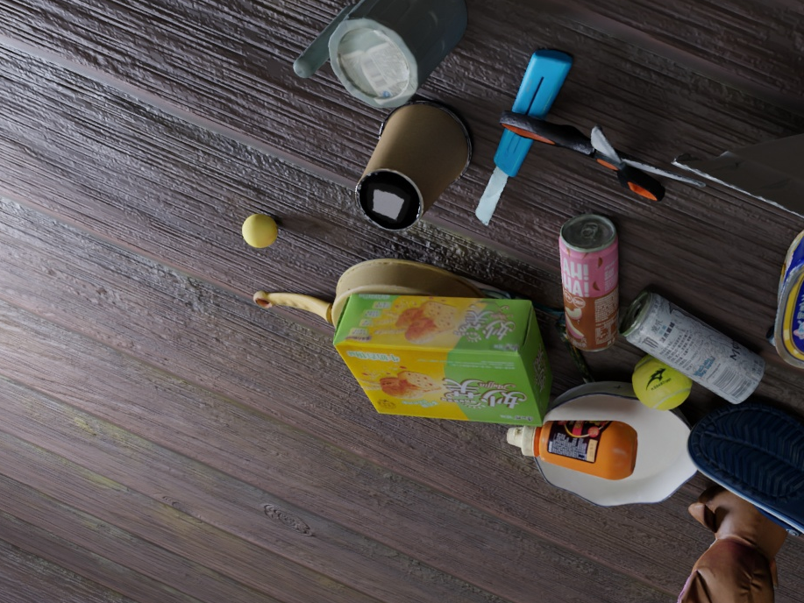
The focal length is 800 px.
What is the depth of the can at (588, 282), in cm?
82.4
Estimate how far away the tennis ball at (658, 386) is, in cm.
88.3
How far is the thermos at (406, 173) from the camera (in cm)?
74.3
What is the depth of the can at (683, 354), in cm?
83.7
